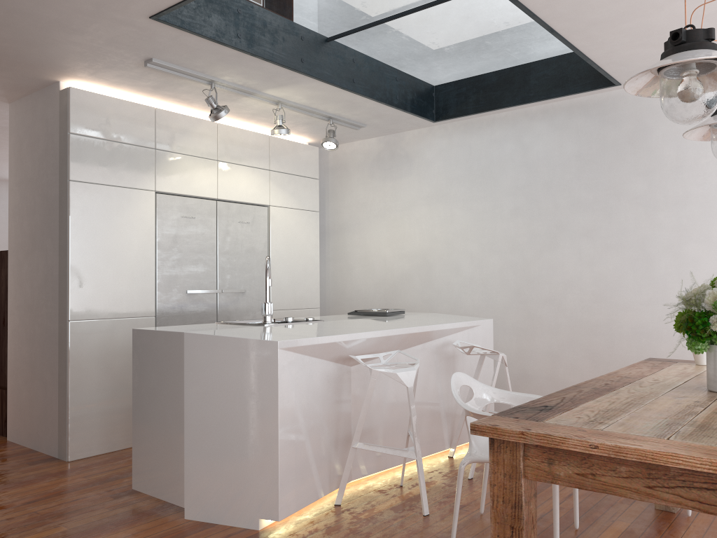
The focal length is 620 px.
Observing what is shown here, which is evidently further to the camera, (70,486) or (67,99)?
(67,99)

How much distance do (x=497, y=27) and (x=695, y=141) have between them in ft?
4.99

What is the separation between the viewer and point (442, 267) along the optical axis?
17.5 feet

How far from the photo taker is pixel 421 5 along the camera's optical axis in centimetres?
373

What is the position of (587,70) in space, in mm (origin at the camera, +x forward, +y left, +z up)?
(4448, -1638, 1422)

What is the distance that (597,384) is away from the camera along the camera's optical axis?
94.0 inches

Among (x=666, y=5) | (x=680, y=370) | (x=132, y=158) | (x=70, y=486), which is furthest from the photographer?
(x=132, y=158)

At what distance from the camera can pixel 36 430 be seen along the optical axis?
4.29 m

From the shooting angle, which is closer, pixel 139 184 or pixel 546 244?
pixel 139 184

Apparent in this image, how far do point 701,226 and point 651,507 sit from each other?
6.38 ft

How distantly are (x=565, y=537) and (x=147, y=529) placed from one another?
1.90 meters

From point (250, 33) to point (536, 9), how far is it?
1.63 m

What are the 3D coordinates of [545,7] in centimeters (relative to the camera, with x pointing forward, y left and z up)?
(311, -93, 131)

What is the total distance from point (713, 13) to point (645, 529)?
258 centimetres

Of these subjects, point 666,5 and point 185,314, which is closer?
point 666,5

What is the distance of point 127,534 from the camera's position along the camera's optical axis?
2.82m

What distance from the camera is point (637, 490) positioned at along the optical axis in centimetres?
152

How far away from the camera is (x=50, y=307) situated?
4195 millimetres

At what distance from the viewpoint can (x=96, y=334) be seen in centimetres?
417

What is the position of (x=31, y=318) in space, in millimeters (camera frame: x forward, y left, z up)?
(4374, 2306, -348)

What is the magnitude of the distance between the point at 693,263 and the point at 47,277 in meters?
4.34

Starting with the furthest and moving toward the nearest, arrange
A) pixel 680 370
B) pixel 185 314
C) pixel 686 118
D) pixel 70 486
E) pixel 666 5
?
1. pixel 185 314
2. pixel 70 486
3. pixel 666 5
4. pixel 680 370
5. pixel 686 118

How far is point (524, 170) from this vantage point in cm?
488
